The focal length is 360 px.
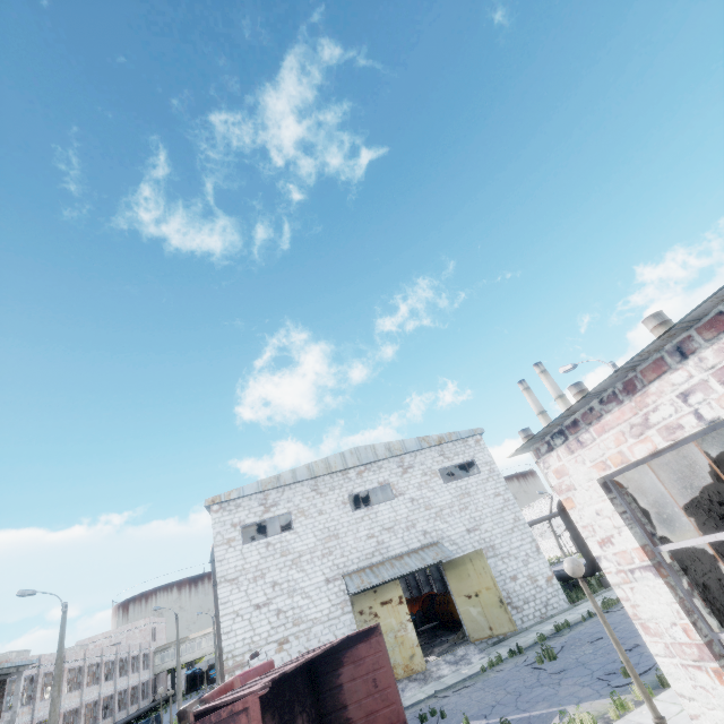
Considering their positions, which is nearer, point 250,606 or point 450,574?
point 250,606

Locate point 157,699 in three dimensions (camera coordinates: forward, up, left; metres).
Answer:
(55.28, -51.57, 31.18)

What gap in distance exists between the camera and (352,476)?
23.3 meters

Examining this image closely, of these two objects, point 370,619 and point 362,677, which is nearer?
point 362,677

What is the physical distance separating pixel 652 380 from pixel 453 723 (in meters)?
13.7

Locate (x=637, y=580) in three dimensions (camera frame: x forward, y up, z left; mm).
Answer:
(3979, -2406, -3027)

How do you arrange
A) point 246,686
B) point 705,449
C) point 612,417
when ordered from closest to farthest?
point 612,417 < point 705,449 < point 246,686

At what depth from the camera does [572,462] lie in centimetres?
454

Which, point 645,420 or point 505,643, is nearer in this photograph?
point 645,420

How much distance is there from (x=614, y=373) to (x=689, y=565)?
9.14 ft

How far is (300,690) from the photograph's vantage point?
1130 centimetres

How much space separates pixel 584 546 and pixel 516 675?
1281 centimetres

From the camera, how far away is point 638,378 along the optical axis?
360cm

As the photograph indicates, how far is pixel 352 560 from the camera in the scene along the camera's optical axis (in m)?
20.5

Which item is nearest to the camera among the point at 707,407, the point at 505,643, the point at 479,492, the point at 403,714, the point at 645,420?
the point at 707,407

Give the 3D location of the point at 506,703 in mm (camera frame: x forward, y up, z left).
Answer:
(11453, -10791, -4563)

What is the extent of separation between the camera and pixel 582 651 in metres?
13.4

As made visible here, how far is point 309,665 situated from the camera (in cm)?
1223

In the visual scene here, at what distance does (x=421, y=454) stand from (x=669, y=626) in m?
21.5

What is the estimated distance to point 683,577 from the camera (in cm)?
376

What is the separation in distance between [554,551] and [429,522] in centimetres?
4449

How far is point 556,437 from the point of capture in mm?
4738

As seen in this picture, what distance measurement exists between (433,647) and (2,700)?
114 feet
